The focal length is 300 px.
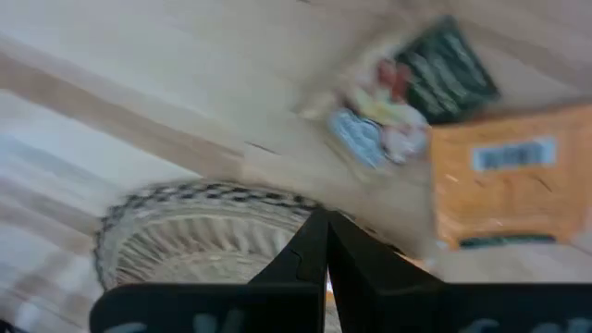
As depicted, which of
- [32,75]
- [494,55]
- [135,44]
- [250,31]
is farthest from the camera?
[32,75]

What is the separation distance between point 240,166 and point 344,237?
0.377ft

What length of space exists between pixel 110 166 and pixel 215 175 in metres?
0.090

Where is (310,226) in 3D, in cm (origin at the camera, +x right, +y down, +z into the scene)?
(0.4, 1.8, 9.1)

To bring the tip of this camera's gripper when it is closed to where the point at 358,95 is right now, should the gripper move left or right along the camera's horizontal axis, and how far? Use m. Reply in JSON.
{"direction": "right", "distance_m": 0.018}

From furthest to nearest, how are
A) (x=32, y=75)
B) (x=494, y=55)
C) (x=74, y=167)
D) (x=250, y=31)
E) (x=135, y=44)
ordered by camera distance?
(x=74, y=167) > (x=32, y=75) > (x=135, y=44) > (x=250, y=31) > (x=494, y=55)

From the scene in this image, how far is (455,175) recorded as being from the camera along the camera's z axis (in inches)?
5.57

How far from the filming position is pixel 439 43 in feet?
0.393

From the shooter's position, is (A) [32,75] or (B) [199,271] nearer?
(A) [32,75]

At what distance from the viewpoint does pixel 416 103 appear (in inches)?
5.21

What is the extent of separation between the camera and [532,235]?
150 millimetres

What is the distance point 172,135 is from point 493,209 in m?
0.184

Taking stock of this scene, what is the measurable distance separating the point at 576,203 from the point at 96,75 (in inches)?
10.37

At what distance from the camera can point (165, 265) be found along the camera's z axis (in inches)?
10.35

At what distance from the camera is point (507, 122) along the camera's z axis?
0.125m

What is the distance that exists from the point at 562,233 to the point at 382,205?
86mm

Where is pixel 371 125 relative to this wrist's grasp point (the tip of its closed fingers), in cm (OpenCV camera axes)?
(2.5, -3.9, 3.3)

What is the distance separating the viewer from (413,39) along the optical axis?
122 millimetres

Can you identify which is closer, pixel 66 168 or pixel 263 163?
pixel 263 163

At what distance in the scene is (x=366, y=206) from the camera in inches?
6.84

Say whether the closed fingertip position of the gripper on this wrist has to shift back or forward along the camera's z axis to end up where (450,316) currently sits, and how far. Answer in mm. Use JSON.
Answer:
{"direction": "back", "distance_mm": 73}

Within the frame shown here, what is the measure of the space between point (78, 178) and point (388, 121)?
24.3 cm

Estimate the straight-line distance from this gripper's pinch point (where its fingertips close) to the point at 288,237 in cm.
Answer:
9.6

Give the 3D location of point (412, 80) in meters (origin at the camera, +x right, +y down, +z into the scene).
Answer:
(0.050, -0.038, 0.129)

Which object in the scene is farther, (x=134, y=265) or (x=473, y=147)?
(x=134, y=265)

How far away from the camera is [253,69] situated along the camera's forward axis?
151mm

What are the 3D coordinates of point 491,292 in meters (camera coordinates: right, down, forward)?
(0.023, 0.015, 0.035)
